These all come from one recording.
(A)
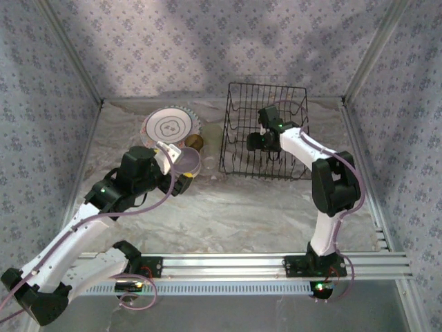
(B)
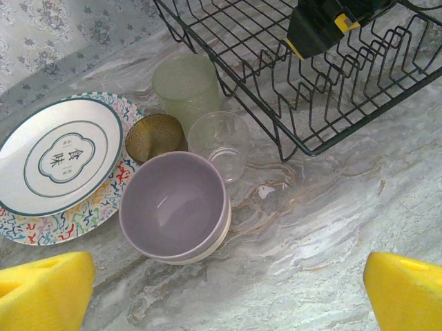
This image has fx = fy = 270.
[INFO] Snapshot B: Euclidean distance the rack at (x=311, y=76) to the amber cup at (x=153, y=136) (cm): 28.3
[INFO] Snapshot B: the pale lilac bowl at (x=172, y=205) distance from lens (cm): 33.5
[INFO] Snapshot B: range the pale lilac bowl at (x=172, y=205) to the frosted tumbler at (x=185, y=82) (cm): 14.8
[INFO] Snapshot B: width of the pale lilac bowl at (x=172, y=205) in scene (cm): 11.8
